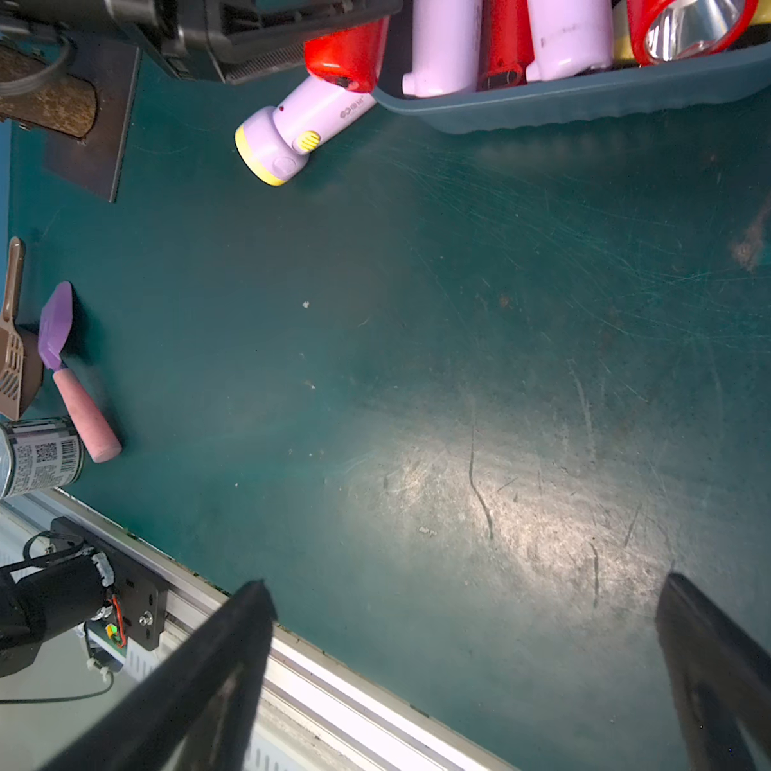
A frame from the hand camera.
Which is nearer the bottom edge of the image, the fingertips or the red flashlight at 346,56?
the fingertips
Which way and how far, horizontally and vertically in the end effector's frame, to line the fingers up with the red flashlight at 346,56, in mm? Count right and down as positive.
[-51, -122]
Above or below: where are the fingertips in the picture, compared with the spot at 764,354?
below
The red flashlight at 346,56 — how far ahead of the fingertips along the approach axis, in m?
0.188
